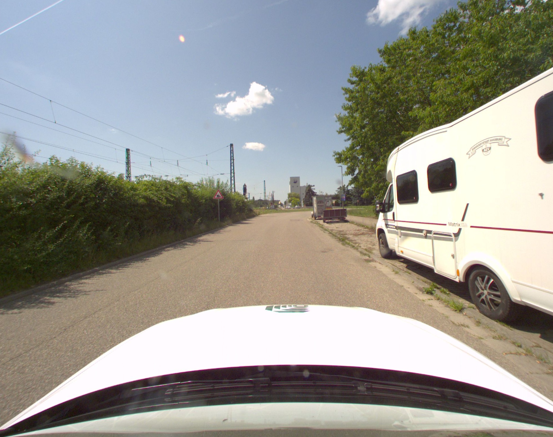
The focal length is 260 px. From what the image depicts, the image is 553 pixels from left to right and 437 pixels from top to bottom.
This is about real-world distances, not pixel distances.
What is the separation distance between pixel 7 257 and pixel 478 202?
812cm

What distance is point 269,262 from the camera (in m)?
6.99

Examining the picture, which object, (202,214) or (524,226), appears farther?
(202,214)

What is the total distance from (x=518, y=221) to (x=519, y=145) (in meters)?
0.80

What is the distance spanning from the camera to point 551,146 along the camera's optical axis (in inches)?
95.4

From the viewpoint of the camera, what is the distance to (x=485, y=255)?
3256mm

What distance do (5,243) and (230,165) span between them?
111ft

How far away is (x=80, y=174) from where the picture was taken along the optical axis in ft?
26.8

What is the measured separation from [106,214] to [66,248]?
7.24ft

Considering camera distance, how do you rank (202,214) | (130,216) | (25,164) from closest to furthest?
(25,164) < (130,216) < (202,214)

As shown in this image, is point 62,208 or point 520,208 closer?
point 520,208

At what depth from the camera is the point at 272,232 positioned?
48.2 ft

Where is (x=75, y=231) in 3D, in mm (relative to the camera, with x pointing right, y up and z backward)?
(-5261, -328, -7056)

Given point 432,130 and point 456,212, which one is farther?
point 432,130

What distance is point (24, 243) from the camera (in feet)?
19.7

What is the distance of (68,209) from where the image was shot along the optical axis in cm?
714

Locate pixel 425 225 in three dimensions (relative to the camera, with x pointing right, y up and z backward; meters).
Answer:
(2.70, -0.12, -4.69)

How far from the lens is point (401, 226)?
5714 mm

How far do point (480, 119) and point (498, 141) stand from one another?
409 millimetres

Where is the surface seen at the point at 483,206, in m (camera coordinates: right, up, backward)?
(2.62, 0.15, -3.24)

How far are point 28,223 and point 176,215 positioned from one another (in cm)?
750

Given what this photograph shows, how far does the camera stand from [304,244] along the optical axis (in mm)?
10183

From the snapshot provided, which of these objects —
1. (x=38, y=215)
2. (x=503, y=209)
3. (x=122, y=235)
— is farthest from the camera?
(x=122, y=235)
